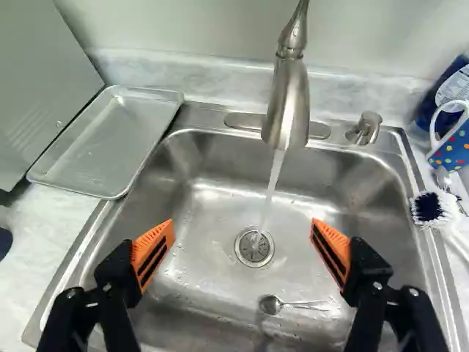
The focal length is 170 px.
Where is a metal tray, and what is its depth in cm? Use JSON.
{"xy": [97, 159], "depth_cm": 38.9}
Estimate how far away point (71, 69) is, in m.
0.39
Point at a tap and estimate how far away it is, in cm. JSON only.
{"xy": [363, 133], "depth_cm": 38.7}
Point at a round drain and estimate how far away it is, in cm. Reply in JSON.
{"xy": [254, 254], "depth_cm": 48.9}
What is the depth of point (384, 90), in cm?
39.1
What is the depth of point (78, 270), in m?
0.28
